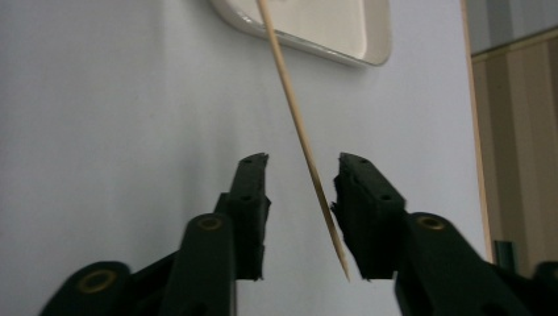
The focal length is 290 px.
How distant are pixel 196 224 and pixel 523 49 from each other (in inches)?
56.49

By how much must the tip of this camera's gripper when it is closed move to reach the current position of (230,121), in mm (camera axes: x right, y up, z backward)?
(-33, 24, -31)

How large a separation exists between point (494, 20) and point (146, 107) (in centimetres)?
144.9

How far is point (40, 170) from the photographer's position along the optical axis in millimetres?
95

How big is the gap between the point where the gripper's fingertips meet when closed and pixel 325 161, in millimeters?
76

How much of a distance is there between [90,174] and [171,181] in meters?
0.03

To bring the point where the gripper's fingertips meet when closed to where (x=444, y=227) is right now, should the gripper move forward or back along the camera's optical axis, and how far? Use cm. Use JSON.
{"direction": "back", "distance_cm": 4.6}

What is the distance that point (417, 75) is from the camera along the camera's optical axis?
0.919ft

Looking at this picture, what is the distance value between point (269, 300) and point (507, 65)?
4.566 feet

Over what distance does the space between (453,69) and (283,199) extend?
30.8cm

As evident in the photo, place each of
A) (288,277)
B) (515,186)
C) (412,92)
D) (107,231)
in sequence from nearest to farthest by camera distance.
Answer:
1. (107,231)
2. (288,277)
3. (412,92)
4. (515,186)

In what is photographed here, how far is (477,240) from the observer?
340 mm

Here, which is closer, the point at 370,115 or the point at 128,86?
the point at 128,86

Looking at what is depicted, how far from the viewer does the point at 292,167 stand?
0.17 m

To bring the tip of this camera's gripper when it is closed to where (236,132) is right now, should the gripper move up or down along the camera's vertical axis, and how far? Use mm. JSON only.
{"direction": "up", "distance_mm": 19}

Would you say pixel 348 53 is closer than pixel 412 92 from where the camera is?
Yes

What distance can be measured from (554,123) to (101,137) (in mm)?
1398

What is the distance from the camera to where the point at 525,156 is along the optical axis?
109.0 centimetres

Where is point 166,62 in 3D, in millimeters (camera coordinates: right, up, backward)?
(-49, 42, -126)

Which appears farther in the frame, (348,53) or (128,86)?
(348,53)

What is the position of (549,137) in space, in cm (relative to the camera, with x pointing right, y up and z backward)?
(98.2, 7.3, -103.0)

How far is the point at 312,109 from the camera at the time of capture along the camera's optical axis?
182mm

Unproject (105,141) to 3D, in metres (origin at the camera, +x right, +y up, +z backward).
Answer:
(-0.065, 0.006, -0.108)

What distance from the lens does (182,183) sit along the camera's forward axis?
0.12 m

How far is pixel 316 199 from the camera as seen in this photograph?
0.18m

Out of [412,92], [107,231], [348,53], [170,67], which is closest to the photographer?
[107,231]

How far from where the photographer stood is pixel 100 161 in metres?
0.11
